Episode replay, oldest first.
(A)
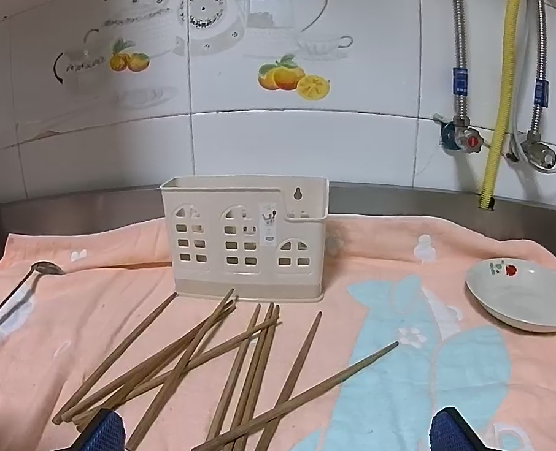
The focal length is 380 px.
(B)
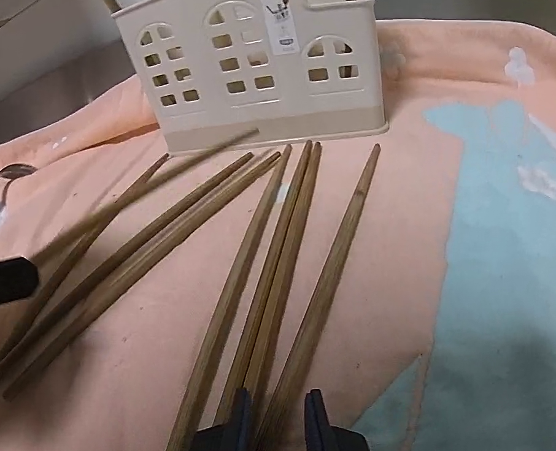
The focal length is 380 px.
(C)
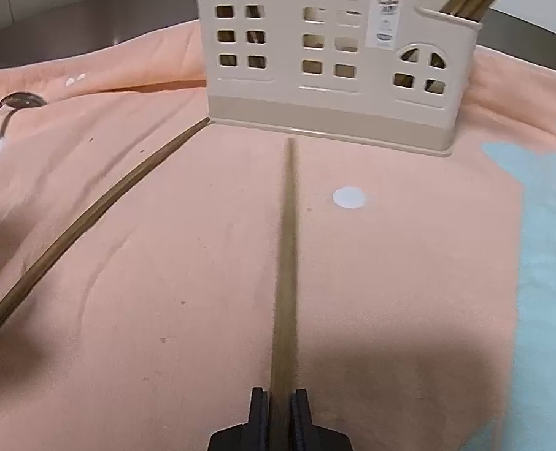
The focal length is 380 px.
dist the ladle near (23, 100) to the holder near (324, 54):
11.9 inches
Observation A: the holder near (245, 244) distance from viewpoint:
17.1 inches
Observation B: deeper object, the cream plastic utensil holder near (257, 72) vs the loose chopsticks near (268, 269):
the cream plastic utensil holder
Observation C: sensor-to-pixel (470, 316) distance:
5.9 inches
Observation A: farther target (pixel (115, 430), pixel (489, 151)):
pixel (489, 151)
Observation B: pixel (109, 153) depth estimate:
14.9 inches
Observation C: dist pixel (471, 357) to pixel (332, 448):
3.3 inches
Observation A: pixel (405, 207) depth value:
21.2 inches
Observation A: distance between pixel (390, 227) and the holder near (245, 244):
9.0 inches
